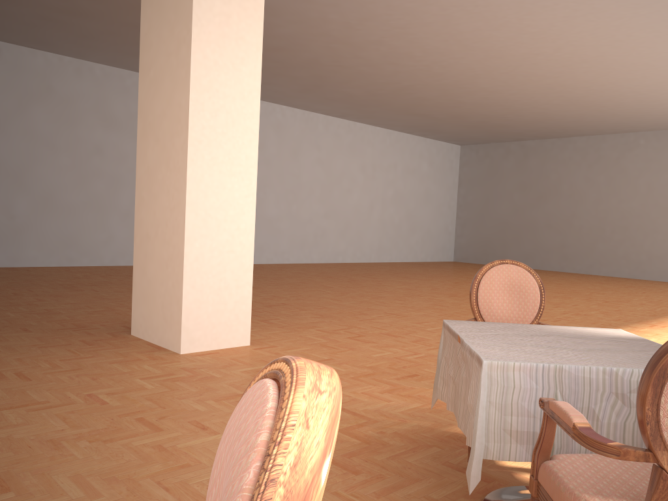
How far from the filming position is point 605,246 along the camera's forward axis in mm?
16410

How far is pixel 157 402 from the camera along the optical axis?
10.9 ft

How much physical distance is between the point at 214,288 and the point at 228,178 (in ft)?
2.96

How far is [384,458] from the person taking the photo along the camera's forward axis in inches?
105

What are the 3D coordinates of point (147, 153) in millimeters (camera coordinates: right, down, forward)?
(-1591, -885, 4924)

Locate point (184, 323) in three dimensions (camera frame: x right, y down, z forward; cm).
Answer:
(-117, 51, 452)

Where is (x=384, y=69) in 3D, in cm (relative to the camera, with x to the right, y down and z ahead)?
(94, -350, 1077)

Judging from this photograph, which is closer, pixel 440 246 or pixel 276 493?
pixel 276 493

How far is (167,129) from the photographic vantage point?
4.65 metres

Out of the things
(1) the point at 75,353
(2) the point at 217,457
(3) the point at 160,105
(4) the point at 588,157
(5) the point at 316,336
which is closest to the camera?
(2) the point at 217,457

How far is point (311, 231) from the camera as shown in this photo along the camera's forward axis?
15527 mm

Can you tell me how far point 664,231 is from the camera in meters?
15.3

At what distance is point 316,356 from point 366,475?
2.21 metres

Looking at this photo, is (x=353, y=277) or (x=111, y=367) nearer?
(x=111, y=367)

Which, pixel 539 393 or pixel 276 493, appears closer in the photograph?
pixel 276 493

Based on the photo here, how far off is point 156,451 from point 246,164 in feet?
8.99

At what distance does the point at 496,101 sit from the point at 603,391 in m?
12.2

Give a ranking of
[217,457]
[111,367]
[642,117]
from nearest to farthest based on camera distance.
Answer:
[217,457]
[111,367]
[642,117]

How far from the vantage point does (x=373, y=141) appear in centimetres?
1692

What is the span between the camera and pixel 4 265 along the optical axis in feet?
34.5

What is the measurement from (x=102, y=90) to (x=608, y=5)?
9072mm

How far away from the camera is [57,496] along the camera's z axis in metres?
2.17

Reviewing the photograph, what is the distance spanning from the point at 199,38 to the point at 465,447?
11.4 ft
